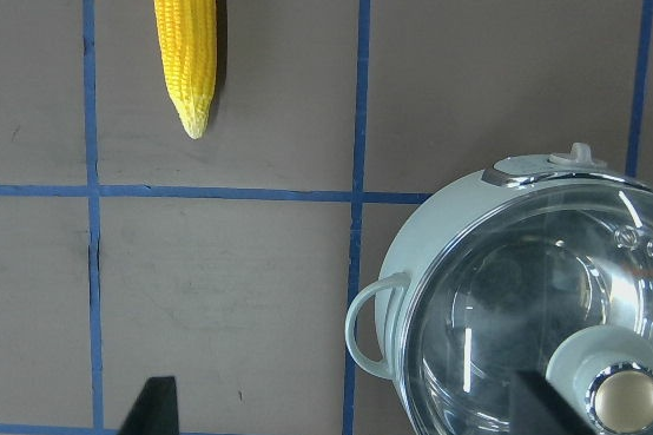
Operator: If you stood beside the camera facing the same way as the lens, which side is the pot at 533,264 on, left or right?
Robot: right
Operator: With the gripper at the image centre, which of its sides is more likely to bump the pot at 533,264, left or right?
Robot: right
